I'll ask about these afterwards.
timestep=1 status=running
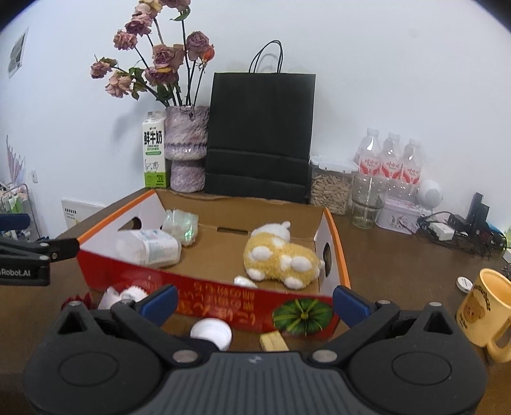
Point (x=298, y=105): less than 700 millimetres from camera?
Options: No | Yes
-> Yes
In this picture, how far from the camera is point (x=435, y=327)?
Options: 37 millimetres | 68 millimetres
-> 68 millimetres
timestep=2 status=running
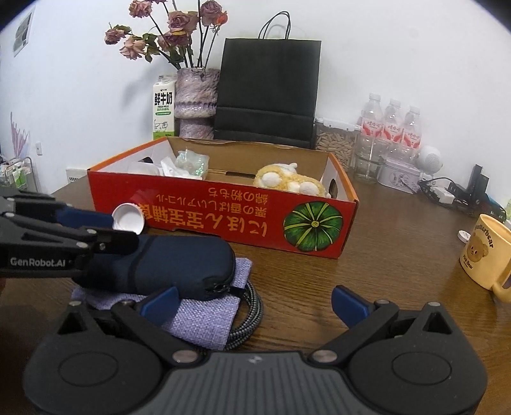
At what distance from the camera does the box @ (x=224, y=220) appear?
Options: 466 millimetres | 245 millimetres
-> 245 millimetres
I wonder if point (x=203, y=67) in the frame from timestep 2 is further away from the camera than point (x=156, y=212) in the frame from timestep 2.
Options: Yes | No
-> Yes
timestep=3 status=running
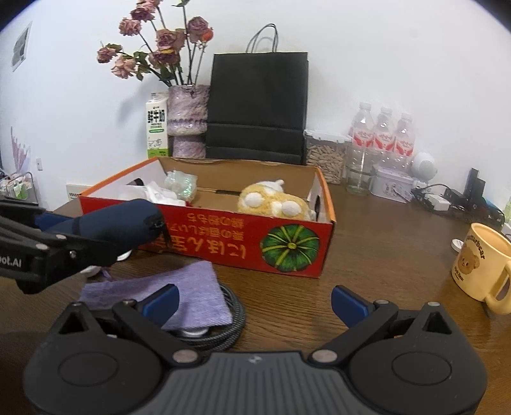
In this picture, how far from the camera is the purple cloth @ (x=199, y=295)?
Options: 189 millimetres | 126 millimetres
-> 189 millimetres
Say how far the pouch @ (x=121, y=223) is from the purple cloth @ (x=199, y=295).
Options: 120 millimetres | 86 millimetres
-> 86 millimetres
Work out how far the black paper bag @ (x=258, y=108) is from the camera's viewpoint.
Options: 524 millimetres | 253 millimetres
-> 524 millimetres
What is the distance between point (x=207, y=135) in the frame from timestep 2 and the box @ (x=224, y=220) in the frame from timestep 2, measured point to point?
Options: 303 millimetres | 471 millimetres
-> 471 millimetres
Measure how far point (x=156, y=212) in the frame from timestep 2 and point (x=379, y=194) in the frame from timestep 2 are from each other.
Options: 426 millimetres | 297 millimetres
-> 426 millimetres
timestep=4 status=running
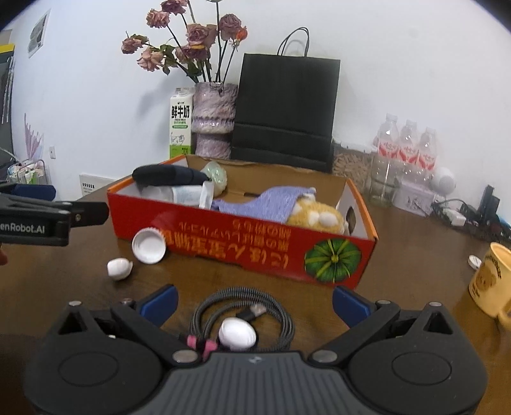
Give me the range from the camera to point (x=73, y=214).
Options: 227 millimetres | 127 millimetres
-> 127 millimetres
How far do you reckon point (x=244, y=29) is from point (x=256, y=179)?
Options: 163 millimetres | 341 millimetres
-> 341 millimetres
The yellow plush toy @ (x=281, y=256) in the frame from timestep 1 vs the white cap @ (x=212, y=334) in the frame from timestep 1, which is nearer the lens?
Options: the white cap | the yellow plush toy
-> the white cap
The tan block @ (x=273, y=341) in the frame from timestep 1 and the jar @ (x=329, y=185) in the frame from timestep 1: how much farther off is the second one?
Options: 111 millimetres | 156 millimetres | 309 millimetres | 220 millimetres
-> 309 millimetres
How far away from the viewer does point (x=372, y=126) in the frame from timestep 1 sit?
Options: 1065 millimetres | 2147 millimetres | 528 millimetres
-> 528 millimetres
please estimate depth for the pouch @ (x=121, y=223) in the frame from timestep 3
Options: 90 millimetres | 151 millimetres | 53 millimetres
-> 151 millimetres
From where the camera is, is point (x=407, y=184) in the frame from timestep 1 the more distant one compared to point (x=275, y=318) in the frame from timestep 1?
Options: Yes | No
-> Yes
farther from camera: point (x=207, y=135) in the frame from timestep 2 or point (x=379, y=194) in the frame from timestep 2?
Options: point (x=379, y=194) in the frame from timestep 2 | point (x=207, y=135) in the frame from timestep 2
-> point (x=207, y=135) in the frame from timestep 2
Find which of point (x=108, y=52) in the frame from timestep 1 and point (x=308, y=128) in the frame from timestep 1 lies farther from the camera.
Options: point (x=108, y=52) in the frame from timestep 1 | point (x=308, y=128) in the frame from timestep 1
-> point (x=108, y=52) in the frame from timestep 1
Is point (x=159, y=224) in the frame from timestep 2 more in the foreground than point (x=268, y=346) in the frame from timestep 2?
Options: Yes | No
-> No
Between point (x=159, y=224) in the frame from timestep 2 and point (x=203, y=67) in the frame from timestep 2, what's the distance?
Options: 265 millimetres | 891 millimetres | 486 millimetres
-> 486 millimetres
